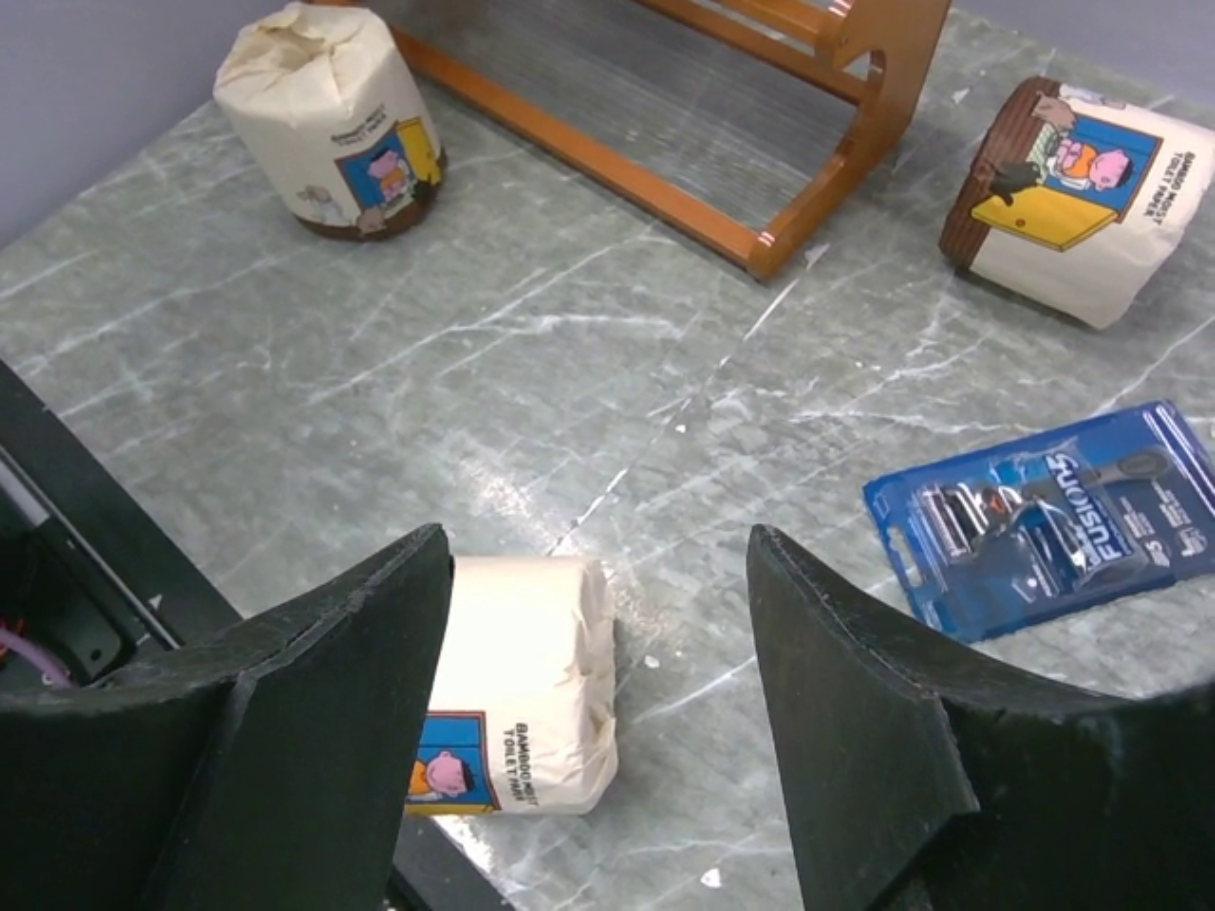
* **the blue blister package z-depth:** 0.408 metres
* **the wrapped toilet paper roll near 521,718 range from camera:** 0.298 metres
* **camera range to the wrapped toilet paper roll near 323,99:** 0.452 metres
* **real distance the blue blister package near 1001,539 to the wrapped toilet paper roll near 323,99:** 0.474 metres
